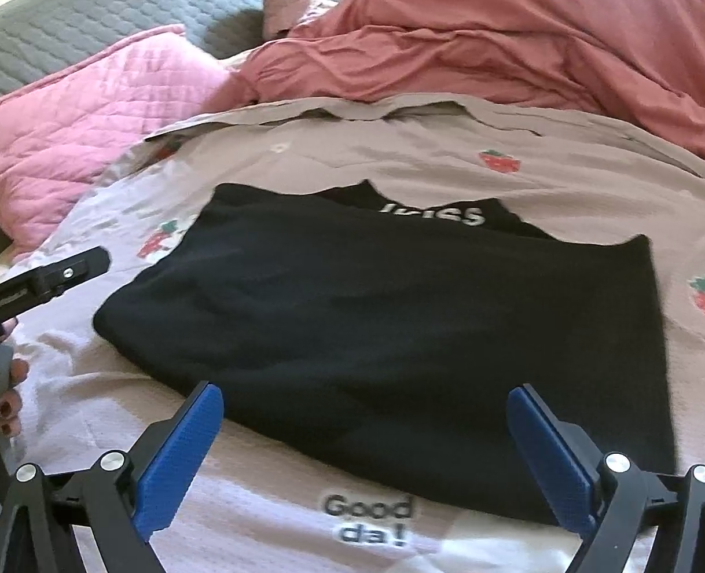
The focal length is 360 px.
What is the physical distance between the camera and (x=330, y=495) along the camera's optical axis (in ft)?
0.52

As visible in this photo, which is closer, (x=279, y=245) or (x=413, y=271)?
(x=413, y=271)

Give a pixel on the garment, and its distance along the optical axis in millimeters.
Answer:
(397,330), 213 millimeters

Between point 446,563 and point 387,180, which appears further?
point 387,180

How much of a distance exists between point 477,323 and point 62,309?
0.42 metres

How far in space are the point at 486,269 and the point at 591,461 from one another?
0.642 feet

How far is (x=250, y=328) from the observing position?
22.2cm

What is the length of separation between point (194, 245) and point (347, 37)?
0.52m

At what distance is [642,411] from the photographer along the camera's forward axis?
0.472 feet

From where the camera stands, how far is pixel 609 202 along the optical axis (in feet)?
0.98

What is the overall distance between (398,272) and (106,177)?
593mm

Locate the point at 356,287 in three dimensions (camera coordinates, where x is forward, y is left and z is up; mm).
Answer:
(242, -3, -1)

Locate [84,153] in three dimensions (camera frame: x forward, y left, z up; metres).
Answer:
(0.520, 0.536, 0.263)

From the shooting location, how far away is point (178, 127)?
555 millimetres

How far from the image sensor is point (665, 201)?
0.29m

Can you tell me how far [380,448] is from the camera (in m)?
0.16

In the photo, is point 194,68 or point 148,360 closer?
point 148,360

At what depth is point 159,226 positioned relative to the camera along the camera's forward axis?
0.40m
